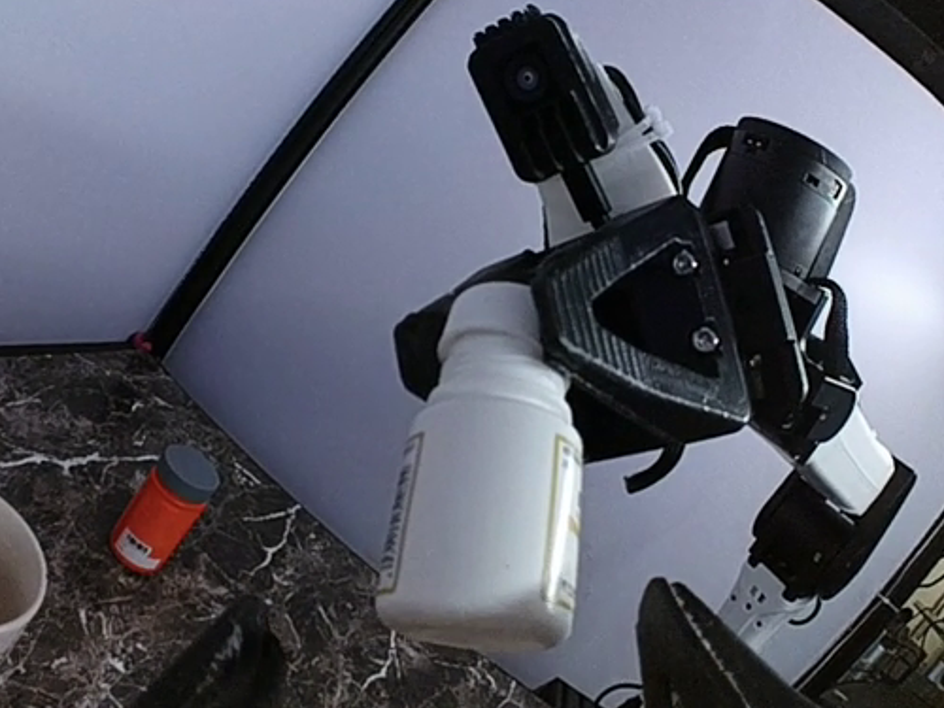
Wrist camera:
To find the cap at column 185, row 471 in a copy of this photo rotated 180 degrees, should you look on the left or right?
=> right
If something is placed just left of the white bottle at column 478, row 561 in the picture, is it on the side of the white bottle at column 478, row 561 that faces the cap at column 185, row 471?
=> yes
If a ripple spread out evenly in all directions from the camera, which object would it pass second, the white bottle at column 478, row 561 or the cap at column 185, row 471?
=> the cap
